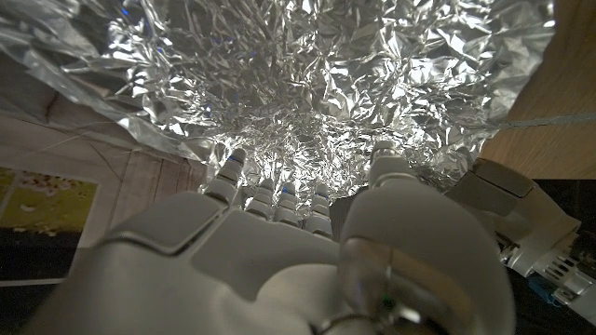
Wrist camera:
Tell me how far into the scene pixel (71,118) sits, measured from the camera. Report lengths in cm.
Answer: It's roughly 30.3 cm from the lens.
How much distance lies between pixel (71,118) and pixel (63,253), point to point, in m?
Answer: About 0.177 m apart.
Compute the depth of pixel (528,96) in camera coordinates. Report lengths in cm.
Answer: Estimated at 23.3 cm.
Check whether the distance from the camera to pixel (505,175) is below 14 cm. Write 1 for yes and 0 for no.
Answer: 0
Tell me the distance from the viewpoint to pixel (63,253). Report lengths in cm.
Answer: 27.9 cm.
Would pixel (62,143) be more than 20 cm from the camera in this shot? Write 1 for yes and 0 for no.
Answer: 1
